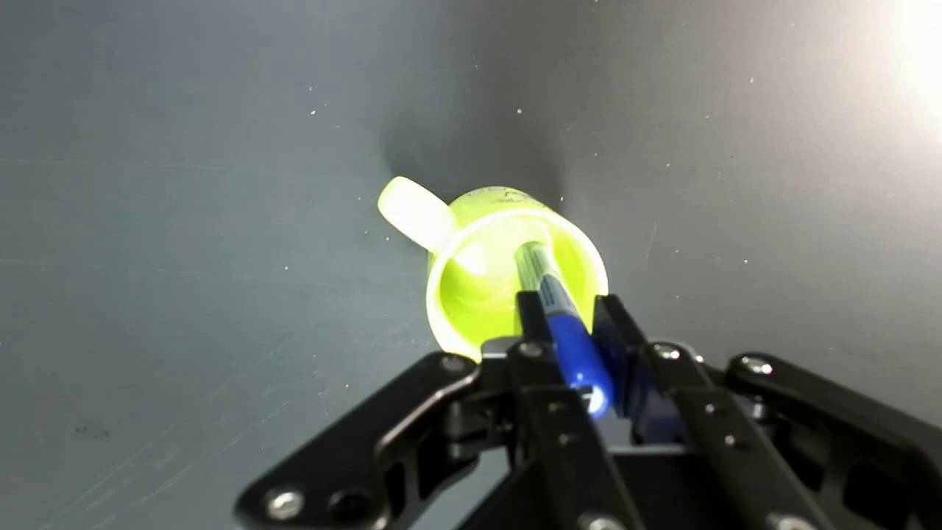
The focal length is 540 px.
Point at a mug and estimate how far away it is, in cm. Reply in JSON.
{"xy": [486, 210], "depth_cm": 25.2}
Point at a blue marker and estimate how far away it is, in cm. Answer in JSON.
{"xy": [574, 350], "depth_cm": 15.0}
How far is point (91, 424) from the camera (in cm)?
35.3
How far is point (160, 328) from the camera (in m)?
0.34
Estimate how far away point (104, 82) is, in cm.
29.8
